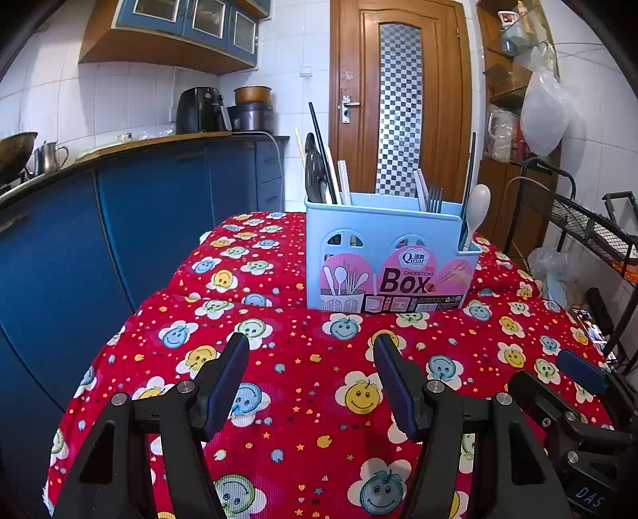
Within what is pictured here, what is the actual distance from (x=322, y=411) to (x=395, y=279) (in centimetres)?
13.7

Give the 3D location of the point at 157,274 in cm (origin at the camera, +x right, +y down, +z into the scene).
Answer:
(-49.1, 0.2, 66.6)

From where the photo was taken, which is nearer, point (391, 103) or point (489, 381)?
point (489, 381)

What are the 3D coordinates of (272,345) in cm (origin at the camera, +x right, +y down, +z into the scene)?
(-3.6, 6.2, 20.4)

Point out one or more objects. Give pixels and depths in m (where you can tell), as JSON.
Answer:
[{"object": "light blue utensil box", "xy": [382, 236], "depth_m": 0.208}, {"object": "wooden door", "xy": [399, 100], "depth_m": 1.108}, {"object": "black appliance", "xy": [199, 110], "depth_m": 0.867}, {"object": "fork", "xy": [435, 198]}, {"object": "white spoon", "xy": [476, 207], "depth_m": 0.228}, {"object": "red tablecloth", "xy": [303, 419], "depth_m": 0.145}]

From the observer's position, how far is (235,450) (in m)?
0.120

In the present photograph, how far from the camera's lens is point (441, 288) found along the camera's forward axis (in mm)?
236

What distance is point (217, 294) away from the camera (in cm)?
28.1

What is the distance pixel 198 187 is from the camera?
778mm

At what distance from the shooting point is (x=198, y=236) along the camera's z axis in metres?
0.843

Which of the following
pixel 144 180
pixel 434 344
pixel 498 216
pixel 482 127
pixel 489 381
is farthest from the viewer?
pixel 482 127

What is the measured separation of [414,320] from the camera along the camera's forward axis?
23.3 cm

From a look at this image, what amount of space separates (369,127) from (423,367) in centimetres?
142.8

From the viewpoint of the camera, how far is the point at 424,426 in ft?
0.198

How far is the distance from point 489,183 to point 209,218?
1.311 meters

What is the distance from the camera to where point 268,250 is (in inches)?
14.19

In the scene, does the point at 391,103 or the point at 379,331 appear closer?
the point at 379,331

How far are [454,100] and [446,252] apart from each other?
1452mm
